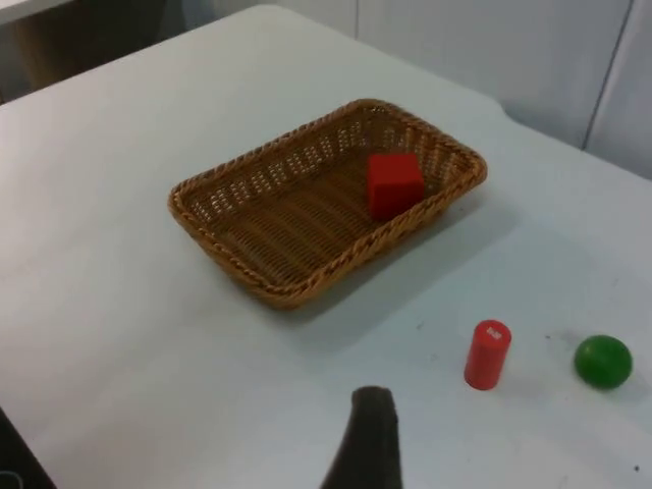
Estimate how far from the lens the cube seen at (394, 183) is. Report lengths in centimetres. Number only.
61.2
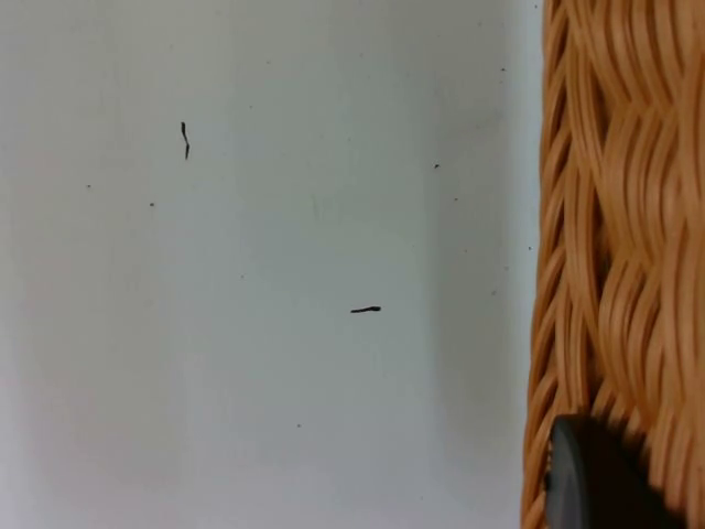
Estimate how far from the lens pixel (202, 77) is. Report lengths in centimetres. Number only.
25.8
